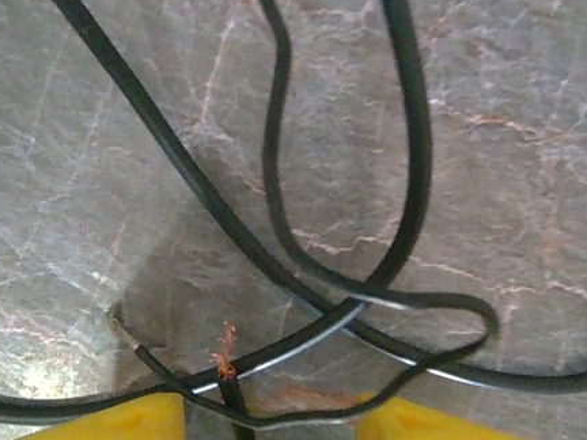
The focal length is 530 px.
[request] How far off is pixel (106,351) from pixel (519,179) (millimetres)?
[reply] Around 79 millimetres
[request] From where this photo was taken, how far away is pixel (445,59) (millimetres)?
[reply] Around 90 millimetres
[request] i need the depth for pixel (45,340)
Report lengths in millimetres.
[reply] Around 93 millimetres
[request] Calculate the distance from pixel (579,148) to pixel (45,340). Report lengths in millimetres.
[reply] Around 100 millimetres
